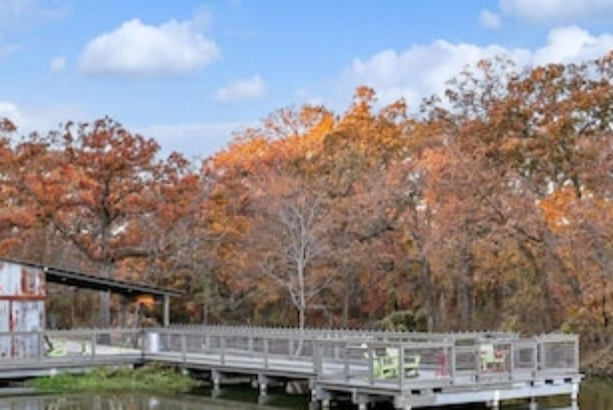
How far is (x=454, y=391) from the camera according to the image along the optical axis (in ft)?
74.3

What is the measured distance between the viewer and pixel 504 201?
38662 mm

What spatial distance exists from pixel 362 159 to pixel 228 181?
21.4ft

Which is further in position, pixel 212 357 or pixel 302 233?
pixel 302 233

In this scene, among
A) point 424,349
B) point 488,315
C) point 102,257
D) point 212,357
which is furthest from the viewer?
point 488,315

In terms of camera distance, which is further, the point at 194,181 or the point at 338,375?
the point at 194,181

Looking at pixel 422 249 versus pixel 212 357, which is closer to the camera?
pixel 212 357

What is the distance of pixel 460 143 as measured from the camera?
41710 mm

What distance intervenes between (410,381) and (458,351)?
1608mm

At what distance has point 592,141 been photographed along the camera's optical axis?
3804 cm

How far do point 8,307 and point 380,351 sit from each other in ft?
44.5

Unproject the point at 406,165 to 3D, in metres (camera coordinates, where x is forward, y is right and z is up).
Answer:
(41.75, 4.21, 1.67)

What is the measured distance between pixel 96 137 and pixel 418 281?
16894 millimetres

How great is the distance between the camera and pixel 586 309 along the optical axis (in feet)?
123

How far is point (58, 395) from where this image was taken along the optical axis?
26.8 meters

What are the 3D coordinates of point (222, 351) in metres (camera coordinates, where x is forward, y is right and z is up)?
(28.07, -2.47, -4.29)

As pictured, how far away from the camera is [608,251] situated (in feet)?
120

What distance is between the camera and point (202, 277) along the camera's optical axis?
42497mm

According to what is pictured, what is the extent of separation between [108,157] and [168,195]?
2845 mm

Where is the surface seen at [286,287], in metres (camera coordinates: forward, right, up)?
(41.65, -0.87, -3.55)

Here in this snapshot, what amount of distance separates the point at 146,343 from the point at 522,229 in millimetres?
15826

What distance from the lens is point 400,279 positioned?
44.9m

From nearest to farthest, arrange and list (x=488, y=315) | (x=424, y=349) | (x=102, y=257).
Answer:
1. (x=424, y=349)
2. (x=102, y=257)
3. (x=488, y=315)
